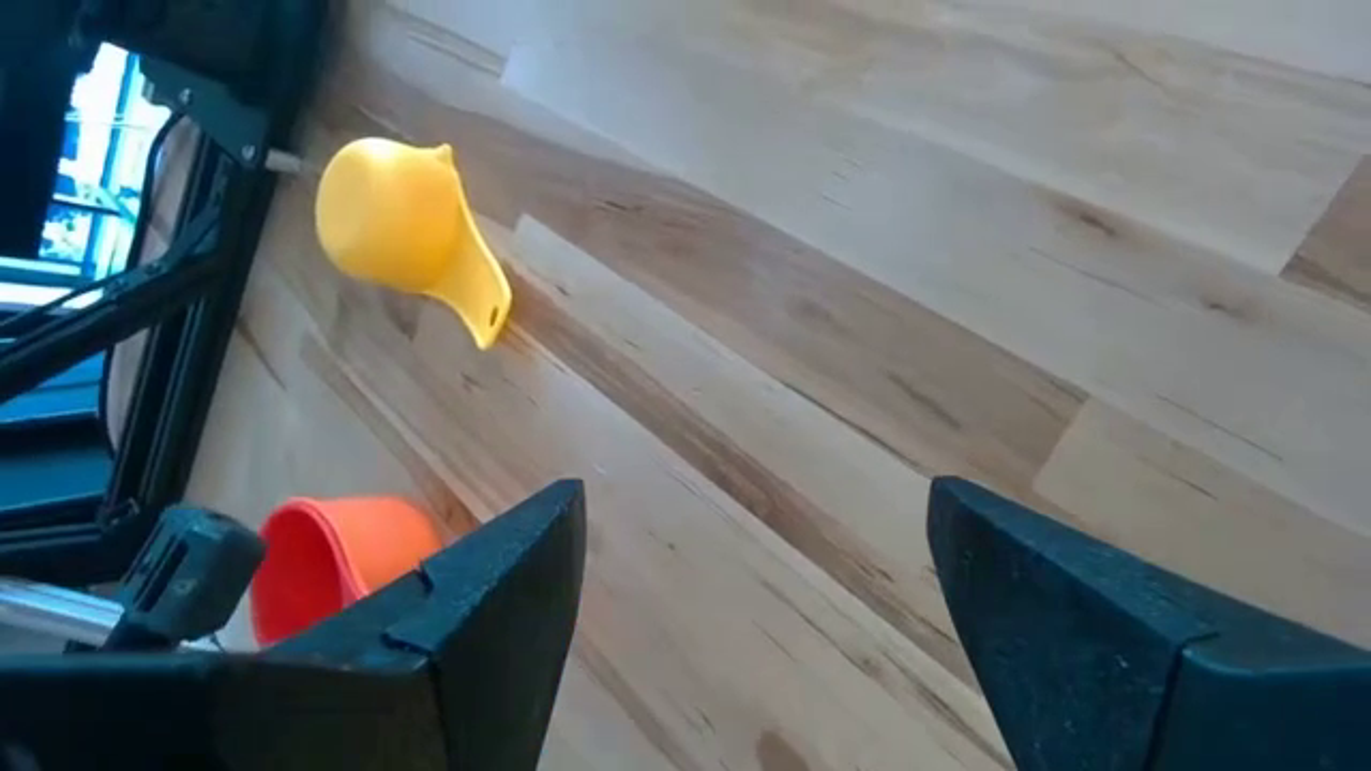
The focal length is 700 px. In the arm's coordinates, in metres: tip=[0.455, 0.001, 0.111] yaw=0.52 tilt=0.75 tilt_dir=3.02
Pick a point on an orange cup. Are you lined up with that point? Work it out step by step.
Orange cup: at (350, 542)
Spot straight below the gripper: (971, 470)
Gap right in the image ≈ -0.231 m
Gap up in the image ≈ -0.035 m
Image right, in the arm's axes = (cos(yaw), sin(yaw)) = (cos(0.52), sin(0.52)) = (0.868, 0.497)
Image up, in the arm's axes = (-sin(yaw), cos(yaw)) = (-0.497, 0.868)
Move = gap right · image right + gap up · image up = -0.231 · (0.868, 0.497) + (-0.035) · (-0.497, 0.868) = (-0.183, -0.145) m
New position = tip + move = (0.455, 0.001) + (-0.183, -0.145) = (0.272, -0.144) m
Distance to move = √((-0.183)² + (-0.145)²) = 0.233 m
Lined up (within 0.02 m)? 0.233 ≥ 0.02, so no
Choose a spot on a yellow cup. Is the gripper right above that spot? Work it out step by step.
Yellow cup: at (401, 238)
Spot straight below the gripper: (971, 470)
Gap right in the image ≈ -0.237 m
Gap up in the image ≈ 0.099 m
Image right, in the arm's axes = (cos(yaw), sin(yaw)) = (cos(0.52), sin(0.52)) = (0.868, 0.497)
Image up, in the arm's axes = (-sin(yaw), cos(yaw)) = (-0.497, 0.868)
Move = gap right · image right + gap up · image up = -0.237 · (0.868, 0.497) + 0.099 · (-0.497, 0.868) = (-0.255, -0.032) m
New position = tip + move = (0.455, 0.001) + (-0.255, -0.032) = (0.200, -0.031) m
Distance to move = √((-0.255)² + (-0.032)²) = 0.257 m
Lined up (within 0.02 m)? 0.257 ≥ 0.02, so no
